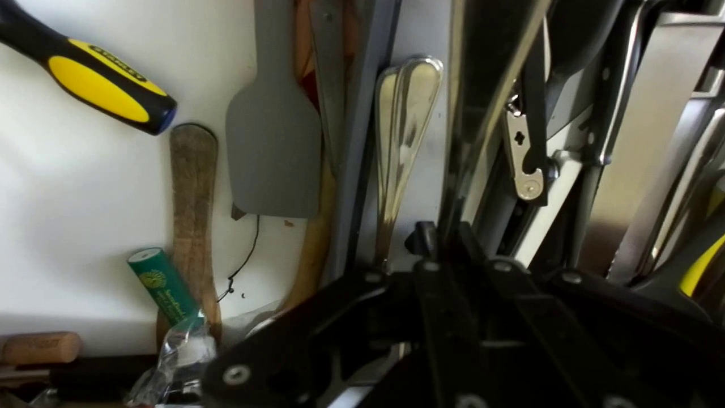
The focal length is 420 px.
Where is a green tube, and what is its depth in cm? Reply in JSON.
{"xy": [149, 262], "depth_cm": 27.0}
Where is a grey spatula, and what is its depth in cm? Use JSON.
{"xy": [273, 118], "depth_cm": 23.1}
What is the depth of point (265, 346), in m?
0.092
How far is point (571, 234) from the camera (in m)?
0.289
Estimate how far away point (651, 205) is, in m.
0.284
